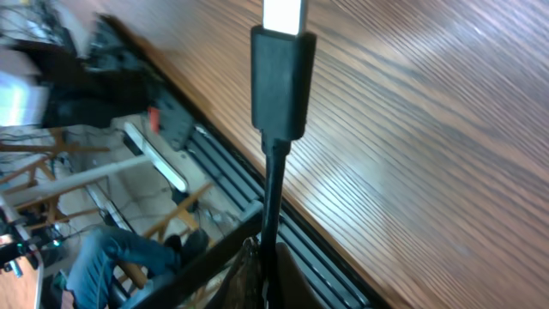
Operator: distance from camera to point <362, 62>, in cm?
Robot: 26.1 centimetres
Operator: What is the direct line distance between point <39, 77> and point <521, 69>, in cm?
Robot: 40.7 centimetres
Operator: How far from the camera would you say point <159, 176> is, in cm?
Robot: 209.9 centimetres
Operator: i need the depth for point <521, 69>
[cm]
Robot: 20.5 centimetres
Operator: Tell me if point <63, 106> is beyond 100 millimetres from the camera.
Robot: yes
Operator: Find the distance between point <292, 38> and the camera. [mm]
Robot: 63 millimetres
